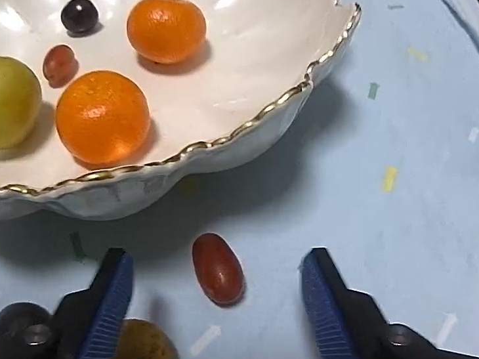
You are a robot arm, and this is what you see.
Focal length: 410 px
Query: Camera's view: is leftward or rightward the way to push the red oval fruit seen at (219, 274) so it ends up touching the dark round fruit seen at (81, 14)?
Result: leftward
Query: Reading the image line by line, starting at the top like a page of text, which of the red oval fruit seen at (219, 274) or the dark round fruit seen at (81, 14) comes later?
Result: the red oval fruit
Query: If the red oval fruit seen at (219, 274) gets picked up only if it is not closer to the camera than the dark round fruit seen at (81, 14), does the red oval fruit seen at (219, 274) get picked up?
Result: no
Query: Is it false that the red oval fruit seen at (219, 274) is closer to the camera than the dark round fruit seen at (81, 14)?
Result: no
Query: From the camera's view, would pushing the red oval fruit seen at (219, 274) on its left side make it slide toward the dark round fruit seen at (81, 14)?
Result: no
